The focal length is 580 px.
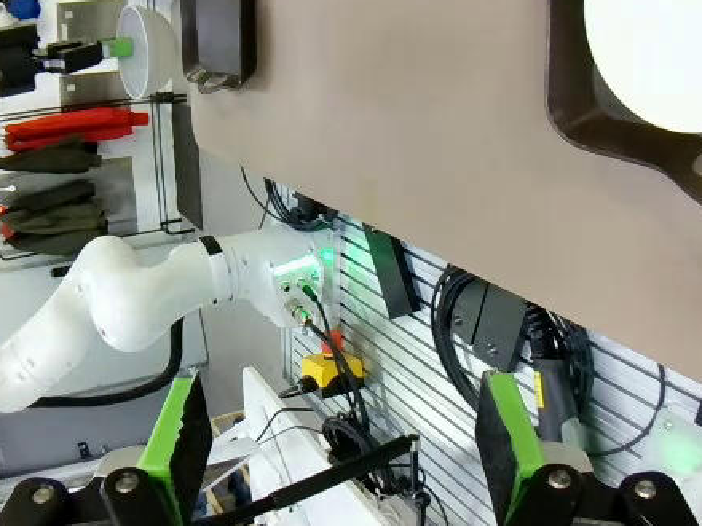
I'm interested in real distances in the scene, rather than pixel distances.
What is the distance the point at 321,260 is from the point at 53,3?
3.177 metres

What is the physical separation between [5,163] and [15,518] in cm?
376.6

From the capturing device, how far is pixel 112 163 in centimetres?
373.6

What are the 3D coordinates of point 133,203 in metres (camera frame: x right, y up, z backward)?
(-1.554, 0.419, -3.924)

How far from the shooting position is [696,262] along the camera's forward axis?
0.297 meters

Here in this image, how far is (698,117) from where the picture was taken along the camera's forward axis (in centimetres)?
22.7

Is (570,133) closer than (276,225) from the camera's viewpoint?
Yes

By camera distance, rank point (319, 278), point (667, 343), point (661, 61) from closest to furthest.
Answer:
point (661, 61), point (667, 343), point (319, 278)

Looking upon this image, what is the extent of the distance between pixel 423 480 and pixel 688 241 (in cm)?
66.1

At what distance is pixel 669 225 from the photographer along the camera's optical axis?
0.309 meters

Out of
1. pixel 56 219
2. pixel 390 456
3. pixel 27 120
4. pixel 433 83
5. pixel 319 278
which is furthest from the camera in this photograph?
pixel 56 219

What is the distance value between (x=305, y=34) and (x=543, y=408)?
1.581 ft

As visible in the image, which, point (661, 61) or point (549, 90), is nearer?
point (661, 61)

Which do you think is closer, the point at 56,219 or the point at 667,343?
the point at 667,343

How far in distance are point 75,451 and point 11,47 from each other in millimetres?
4231

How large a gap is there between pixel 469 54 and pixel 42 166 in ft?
11.602

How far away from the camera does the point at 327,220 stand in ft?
3.079

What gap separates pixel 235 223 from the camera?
11.642 ft

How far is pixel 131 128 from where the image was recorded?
3.623 m

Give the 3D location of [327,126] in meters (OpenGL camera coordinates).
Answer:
(-0.025, 0.149, -0.622)

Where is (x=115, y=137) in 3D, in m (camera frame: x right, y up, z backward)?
(-1.571, 0.828, -3.588)

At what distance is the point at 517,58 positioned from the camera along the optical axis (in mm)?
380

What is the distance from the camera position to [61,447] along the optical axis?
392.0cm
